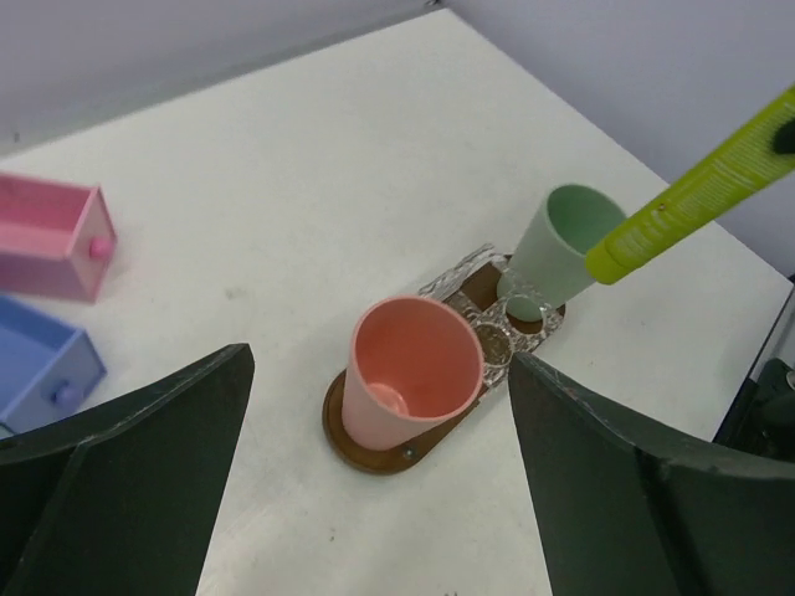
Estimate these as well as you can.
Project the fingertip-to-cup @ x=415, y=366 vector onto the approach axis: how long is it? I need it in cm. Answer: 12.6 cm.
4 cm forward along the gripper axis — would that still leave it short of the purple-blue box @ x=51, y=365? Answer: Yes.
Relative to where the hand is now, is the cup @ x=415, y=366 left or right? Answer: Right.
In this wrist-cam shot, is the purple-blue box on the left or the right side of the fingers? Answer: Left.
